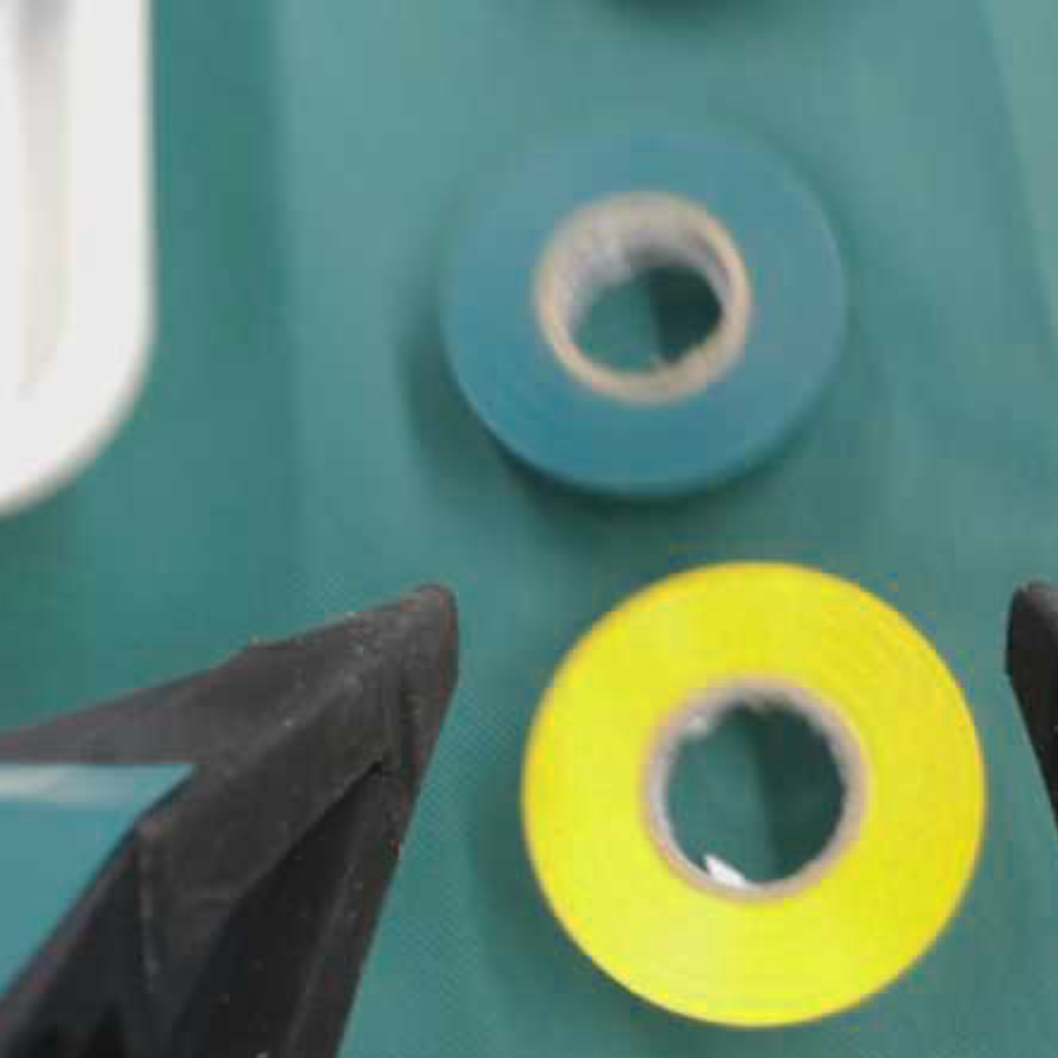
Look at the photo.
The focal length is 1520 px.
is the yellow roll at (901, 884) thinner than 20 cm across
yes
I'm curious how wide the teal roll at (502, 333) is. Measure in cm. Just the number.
7.2
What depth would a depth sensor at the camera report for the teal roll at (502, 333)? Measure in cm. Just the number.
26.9
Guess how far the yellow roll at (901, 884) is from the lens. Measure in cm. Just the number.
24.3
